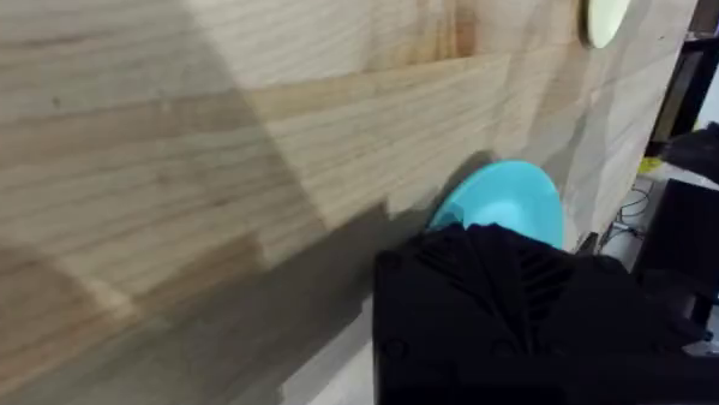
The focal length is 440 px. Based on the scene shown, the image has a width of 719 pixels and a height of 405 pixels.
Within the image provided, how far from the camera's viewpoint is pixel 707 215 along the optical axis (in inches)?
78.84

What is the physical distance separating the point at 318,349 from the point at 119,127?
0.355 feet

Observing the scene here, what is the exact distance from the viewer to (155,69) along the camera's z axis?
0.274ft

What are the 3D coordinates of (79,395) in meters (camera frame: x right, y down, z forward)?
(-0.059, 0.041, 0.093)

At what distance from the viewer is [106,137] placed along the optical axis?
8.1 cm

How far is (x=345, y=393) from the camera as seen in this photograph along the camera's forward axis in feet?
0.621

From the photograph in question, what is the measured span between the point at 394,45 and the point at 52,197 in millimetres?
102

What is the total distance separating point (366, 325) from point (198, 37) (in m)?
0.134

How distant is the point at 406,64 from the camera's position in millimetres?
147

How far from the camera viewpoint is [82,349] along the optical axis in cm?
9.0

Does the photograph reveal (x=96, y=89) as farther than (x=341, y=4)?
No

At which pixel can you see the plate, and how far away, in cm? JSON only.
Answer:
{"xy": [502, 203], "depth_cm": 21.7}

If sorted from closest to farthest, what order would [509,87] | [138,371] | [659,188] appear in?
[138,371], [509,87], [659,188]

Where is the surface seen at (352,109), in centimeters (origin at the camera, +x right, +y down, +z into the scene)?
(-0.2, -2.8, 13.2)

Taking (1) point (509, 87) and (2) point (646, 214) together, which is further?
(2) point (646, 214)

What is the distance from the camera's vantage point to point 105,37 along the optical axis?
0.075 metres

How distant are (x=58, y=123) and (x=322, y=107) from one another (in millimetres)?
64

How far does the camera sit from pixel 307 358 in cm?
15.7
